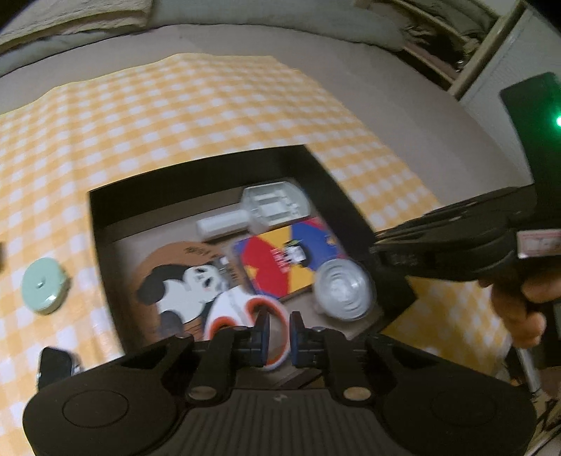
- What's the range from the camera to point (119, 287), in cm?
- approx. 17.9 centimeters
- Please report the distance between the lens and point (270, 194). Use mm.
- approx. 251 millimeters
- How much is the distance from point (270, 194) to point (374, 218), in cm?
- approx. 14.5 centimeters
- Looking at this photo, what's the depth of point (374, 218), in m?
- approx. 0.315 meters
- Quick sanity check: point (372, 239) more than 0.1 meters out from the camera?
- yes
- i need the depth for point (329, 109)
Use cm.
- approx. 44.0 centimeters
